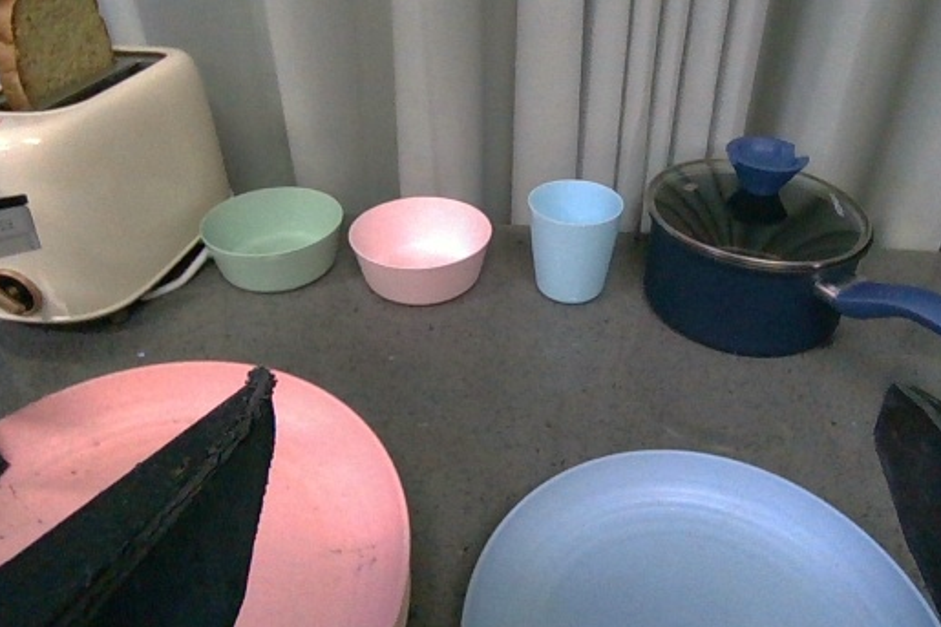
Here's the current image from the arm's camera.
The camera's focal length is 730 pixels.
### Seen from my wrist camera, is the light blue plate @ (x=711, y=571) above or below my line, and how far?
26.9 centimetres down

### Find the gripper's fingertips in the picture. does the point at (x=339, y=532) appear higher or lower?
lower

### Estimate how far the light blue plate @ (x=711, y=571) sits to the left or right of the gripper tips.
9.7 centimetres right

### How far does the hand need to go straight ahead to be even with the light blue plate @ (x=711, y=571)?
16.6 centimetres

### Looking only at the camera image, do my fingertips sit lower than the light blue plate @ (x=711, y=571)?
no

